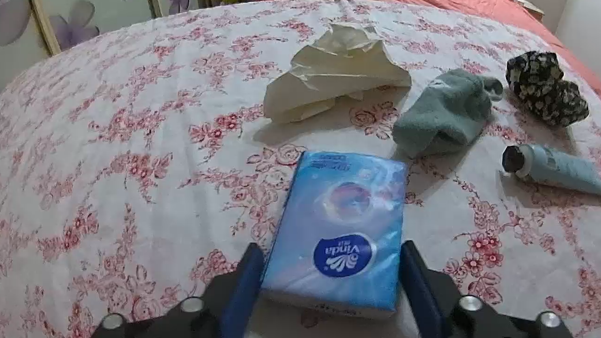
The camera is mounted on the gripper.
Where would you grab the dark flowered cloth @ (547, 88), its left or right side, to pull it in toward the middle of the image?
Left
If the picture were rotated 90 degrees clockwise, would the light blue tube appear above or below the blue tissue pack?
Below
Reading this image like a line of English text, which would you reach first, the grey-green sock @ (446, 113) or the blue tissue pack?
The blue tissue pack
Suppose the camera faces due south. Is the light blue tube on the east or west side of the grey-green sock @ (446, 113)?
West
